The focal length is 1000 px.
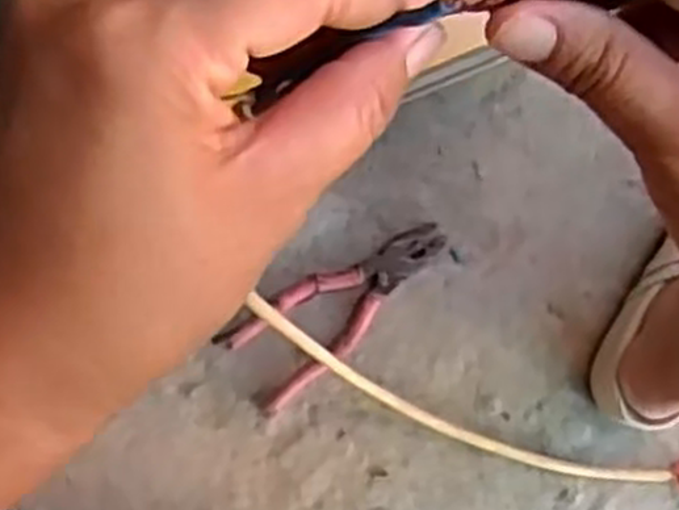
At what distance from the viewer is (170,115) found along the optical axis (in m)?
0.20

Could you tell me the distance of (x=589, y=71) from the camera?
236mm

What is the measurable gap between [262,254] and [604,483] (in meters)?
0.64

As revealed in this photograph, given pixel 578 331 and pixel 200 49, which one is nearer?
pixel 200 49

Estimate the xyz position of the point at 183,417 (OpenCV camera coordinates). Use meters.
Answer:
(-0.119, 0.124, 0.769)

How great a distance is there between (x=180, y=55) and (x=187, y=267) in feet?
0.15

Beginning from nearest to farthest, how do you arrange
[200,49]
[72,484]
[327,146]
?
[200,49], [327,146], [72,484]

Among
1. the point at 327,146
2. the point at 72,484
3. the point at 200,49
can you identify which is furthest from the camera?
the point at 72,484

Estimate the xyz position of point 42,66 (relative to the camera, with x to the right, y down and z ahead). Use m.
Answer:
(-0.058, -0.037, 0.198)

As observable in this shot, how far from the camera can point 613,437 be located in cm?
80.1

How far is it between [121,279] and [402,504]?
61.6 centimetres

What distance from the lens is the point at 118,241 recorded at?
20.2 centimetres

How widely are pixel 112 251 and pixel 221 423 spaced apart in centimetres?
58.6

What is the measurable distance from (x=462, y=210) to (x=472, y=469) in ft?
0.68

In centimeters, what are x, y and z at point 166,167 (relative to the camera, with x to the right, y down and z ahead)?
(-3.5, -1.8, 20.4)

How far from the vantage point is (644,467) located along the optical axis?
80.2cm

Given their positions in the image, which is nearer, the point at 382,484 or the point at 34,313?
the point at 34,313

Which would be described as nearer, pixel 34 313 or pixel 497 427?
pixel 34 313

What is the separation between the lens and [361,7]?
22.0 cm

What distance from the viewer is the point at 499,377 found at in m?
0.80

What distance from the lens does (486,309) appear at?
799 mm

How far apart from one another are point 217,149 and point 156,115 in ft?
0.06

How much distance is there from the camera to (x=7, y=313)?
0.680 feet
